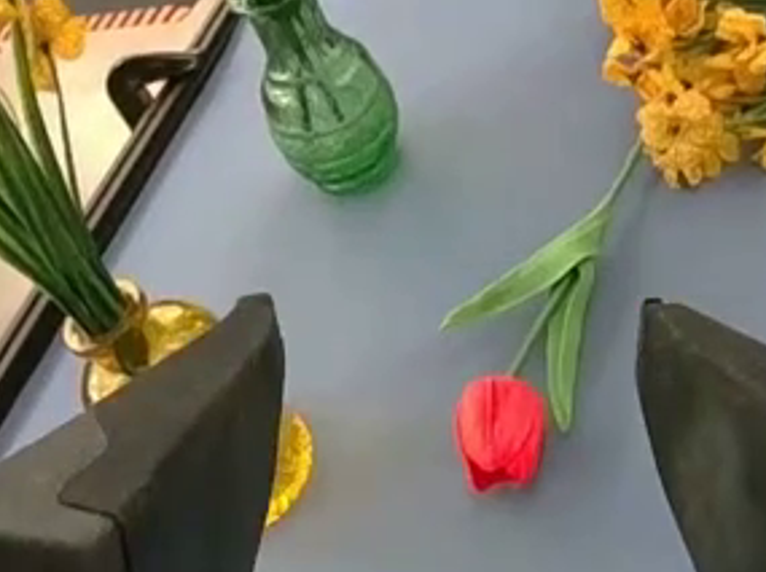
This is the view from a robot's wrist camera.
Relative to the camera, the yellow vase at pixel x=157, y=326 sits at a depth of 33.1cm.
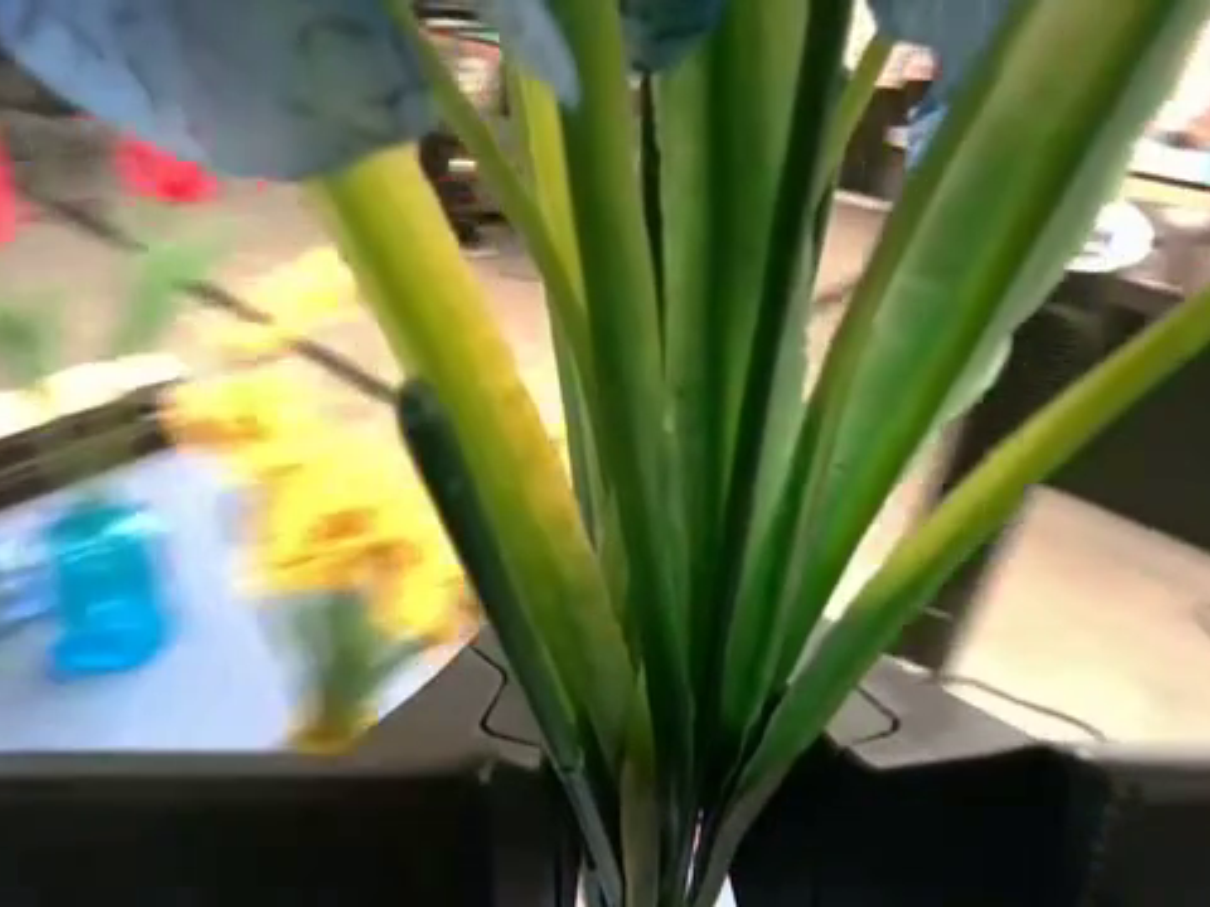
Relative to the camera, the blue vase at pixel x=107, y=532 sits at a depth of 46.7cm.
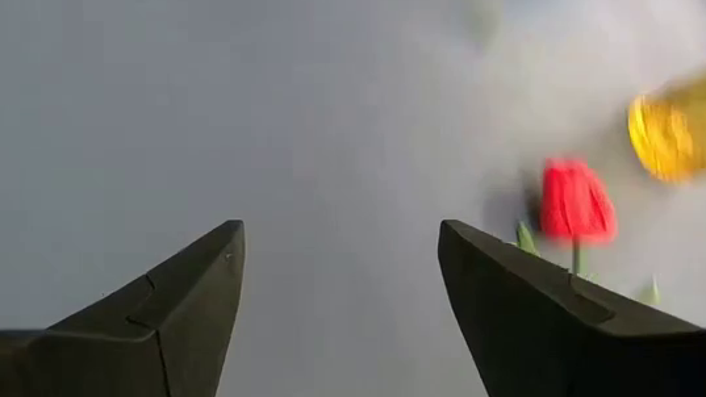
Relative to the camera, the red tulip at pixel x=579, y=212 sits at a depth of 21.7cm.
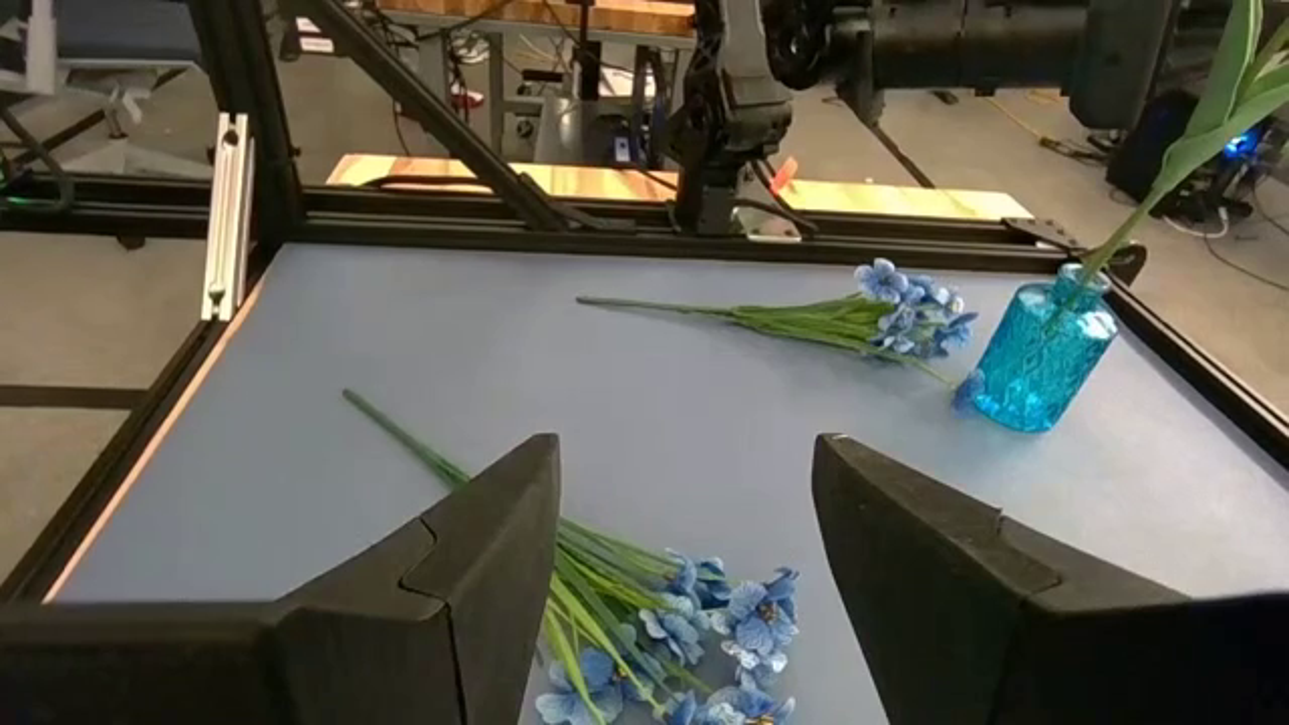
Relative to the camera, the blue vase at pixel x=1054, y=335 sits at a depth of 40.9cm.
